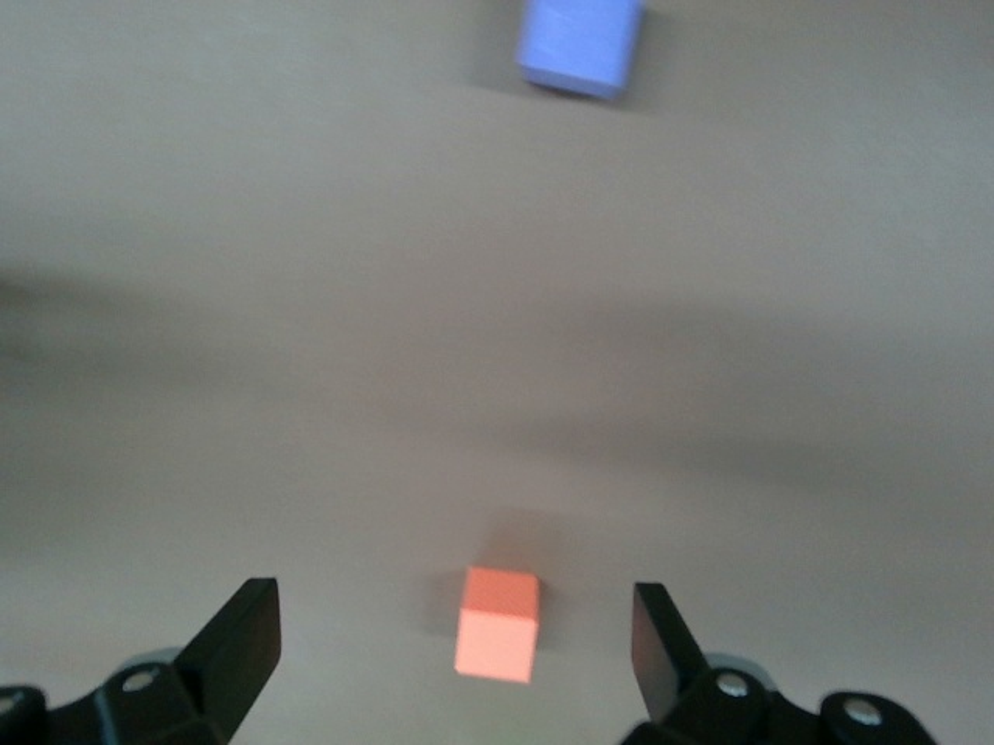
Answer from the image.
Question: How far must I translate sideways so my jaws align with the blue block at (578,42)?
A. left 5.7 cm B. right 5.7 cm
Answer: B

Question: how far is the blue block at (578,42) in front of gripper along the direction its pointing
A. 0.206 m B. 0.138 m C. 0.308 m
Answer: A

